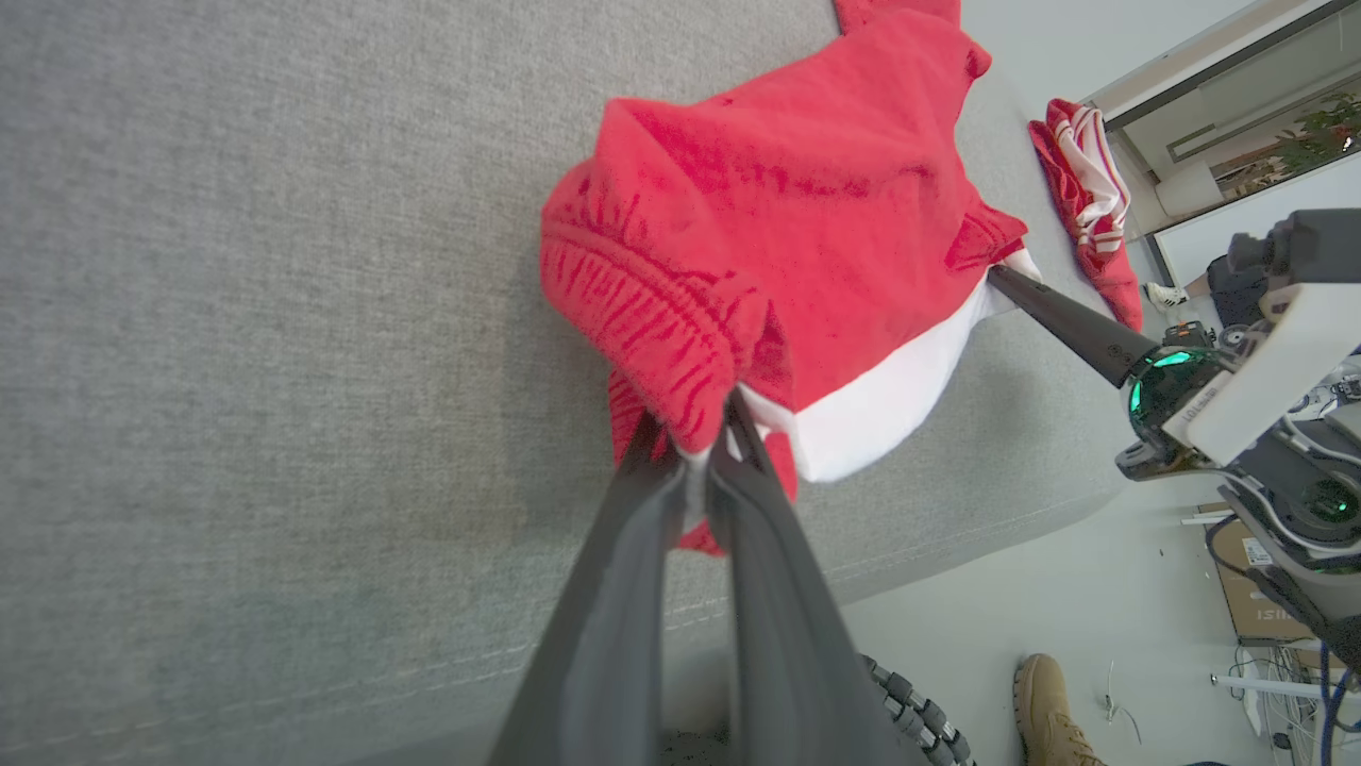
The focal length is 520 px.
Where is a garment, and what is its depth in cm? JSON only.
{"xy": [777, 237], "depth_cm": 15.6}
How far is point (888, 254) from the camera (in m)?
0.183
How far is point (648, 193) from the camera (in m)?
0.103
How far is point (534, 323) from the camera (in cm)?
13.6
